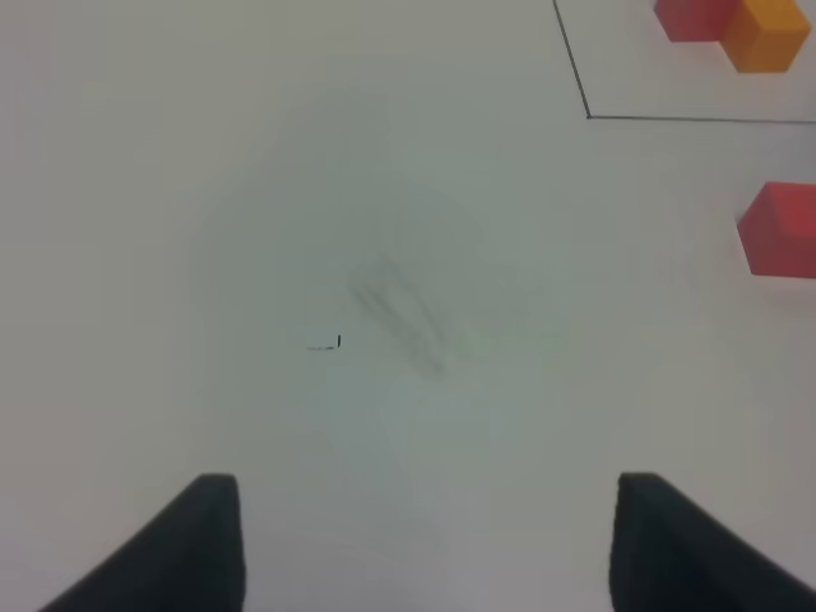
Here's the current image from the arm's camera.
By how much should the gripper move forward to bring its tips level with the red block seen at (778, 228)? Reply in plain English. About 34.2 cm.
For alignment with the red block seen at (778, 228), would you move the gripper left or right? Reply in plain English. Right, judging by the image.
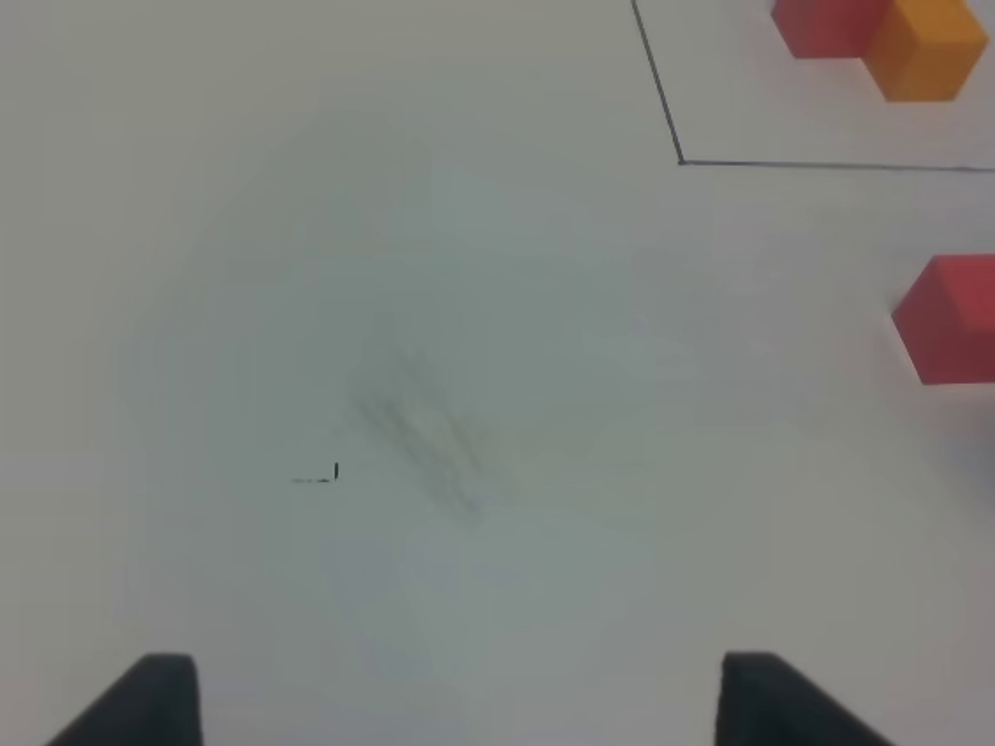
By how much should the gripper move forward to bring its tips level with the red block seen at (946, 315)? Reply in plain English. About 34.1 cm.
For alignment with the red block seen at (946, 315), would you move the gripper left or right? Reply in plain English. Right, judging by the image.
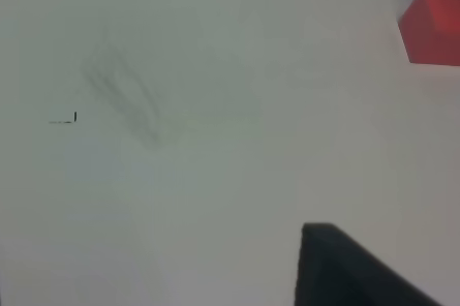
By how much should the gripper move forward to bring its tips level with the red block seen at (431, 25)? Reply in plain English. About 34.3 cm.
For alignment with the red block seen at (431, 25), would you move the gripper left or right? Reply in plain English. Right, judging by the image.
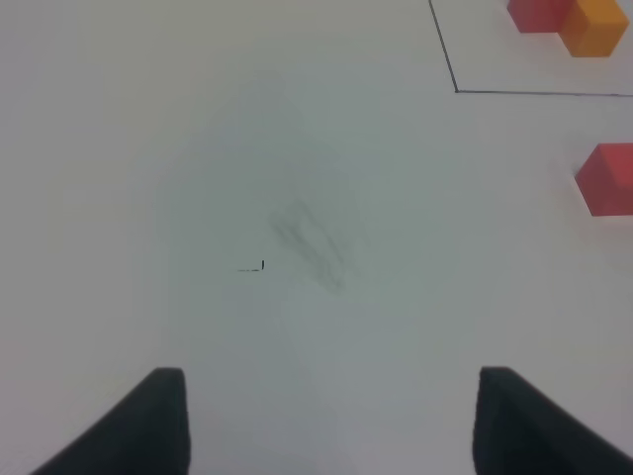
By how much should the gripper move forward to bring its tips level with the red block seen at (605, 177)? Reply in plain English. About 34.1 cm.
For alignment with the red block seen at (605, 177), would you move the gripper left or right? Reply in plain English. Right, judging by the image.
